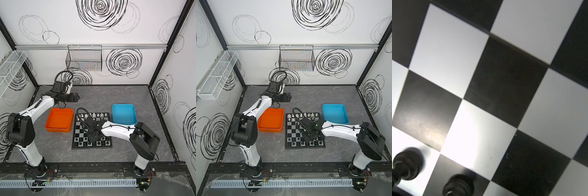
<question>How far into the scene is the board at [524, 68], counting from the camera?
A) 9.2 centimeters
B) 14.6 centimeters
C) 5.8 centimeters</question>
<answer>A</answer>
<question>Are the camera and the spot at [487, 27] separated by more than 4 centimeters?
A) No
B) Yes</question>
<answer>B</answer>
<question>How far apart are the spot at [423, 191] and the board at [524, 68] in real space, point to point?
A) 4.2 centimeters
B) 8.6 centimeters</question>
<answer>B</answer>
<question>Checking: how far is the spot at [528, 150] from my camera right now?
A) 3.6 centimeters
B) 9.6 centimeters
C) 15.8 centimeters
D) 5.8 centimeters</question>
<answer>B</answer>
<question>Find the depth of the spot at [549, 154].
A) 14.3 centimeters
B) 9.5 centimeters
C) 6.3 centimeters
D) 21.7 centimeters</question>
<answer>B</answer>
